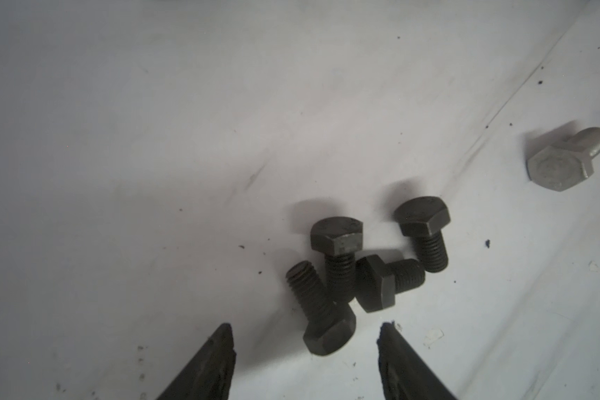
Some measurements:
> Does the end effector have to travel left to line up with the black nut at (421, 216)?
no
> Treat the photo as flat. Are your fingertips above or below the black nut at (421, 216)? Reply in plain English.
In the photo, the fingertips are below the black nut at (421, 216).
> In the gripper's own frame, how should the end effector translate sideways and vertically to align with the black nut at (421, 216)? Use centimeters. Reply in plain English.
To line the gripper up with the black nut at (421, 216) in its own frame, it should move 5.3 centimeters right and 3.5 centimeters up.
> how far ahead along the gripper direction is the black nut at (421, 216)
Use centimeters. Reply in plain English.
The forward distance from the fingertips along the approach axis to the black nut at (421, 216) is 3.0 centimeters.
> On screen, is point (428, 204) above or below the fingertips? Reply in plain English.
In the photo, point (428, 204) is above the fingertips.
